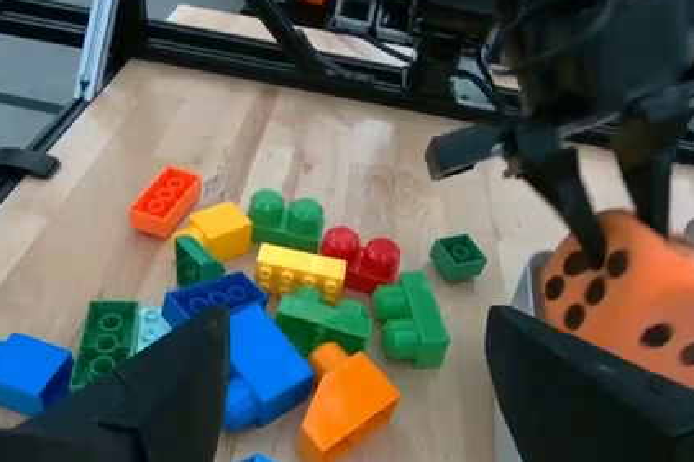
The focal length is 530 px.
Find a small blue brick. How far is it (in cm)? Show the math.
Position in the image: (18, 367)
Edges: (4, 406), (28, 336)
Span in the image = √((28 - 4)² + (406 - 336)²) = 74 px
Actual span ≈ 4.0 cm
Depth = focal length · actual span / span in the image = 530 · 4.0 / 74 = 28.6 cm
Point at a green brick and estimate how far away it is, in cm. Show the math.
Position in the image: (287, 226)
Edges: (248, 212), (322, 226)
Span in the image = √((322 - 248)² + (226 - 212)²) = 75 px
Actual span ≈ 6.0 cm
Depth = focal length · actual span / span in the image = 530 · 6.0 / 75 = 42.4 cm
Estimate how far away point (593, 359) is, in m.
0.079
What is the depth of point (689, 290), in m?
0.252
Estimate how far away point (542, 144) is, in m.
0.280
